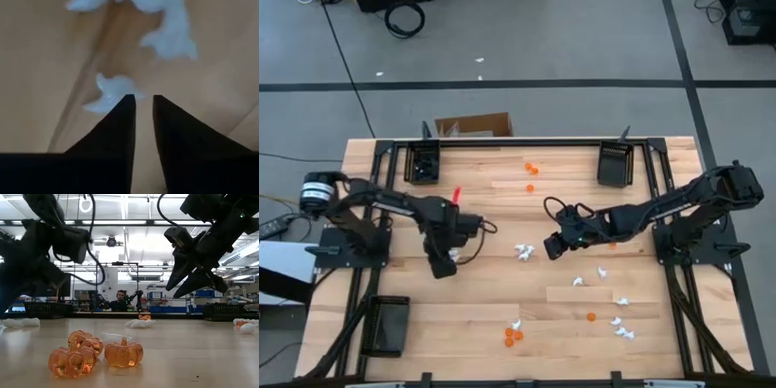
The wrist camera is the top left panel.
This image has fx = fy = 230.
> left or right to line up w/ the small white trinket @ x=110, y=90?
left
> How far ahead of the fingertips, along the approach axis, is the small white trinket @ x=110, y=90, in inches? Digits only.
0.6
